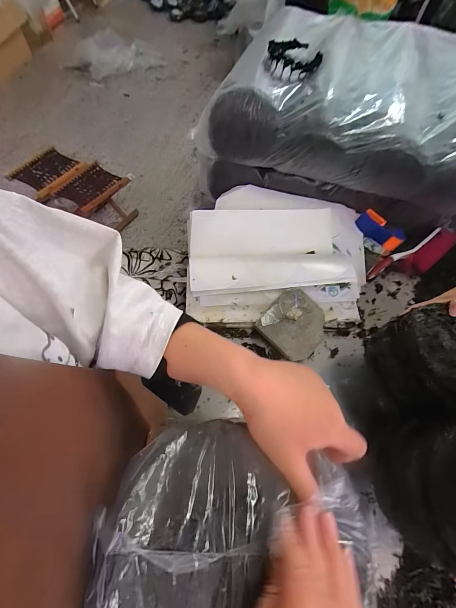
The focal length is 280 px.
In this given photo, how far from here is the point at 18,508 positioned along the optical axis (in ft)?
0.530

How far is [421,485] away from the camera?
419 millimetres

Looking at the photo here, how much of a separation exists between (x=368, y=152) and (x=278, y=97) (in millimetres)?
278

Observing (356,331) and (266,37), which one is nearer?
(356,331)

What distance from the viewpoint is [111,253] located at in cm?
29.3

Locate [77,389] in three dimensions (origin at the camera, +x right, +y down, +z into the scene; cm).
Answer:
(-12.1, 6.9, 22.9)

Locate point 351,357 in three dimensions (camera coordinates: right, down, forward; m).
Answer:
(0.308, 0.133, 0.709)

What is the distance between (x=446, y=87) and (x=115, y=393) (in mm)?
1061

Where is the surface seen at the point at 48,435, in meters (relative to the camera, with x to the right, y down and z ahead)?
(-0.121, 0.089, 0.191)

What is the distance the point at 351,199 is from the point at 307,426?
853 millimetres

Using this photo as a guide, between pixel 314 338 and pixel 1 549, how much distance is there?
62.4cm

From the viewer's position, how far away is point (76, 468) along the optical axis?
0.687ft

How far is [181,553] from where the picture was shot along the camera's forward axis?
21.5 centimetres

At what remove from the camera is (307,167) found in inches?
30.86

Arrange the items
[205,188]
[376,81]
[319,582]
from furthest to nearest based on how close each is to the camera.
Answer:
[205,188] > [376,81] > [319,582]

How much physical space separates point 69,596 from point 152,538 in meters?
0.059

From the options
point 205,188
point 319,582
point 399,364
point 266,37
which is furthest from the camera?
point 205,188

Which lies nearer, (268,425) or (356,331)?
(268,425)

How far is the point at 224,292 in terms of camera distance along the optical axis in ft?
2.394

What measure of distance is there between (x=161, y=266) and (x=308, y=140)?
1.840 feet

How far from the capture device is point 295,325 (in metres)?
0.692

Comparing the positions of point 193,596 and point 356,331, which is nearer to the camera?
point 193,596

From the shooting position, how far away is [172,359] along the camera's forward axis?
26.8 cm
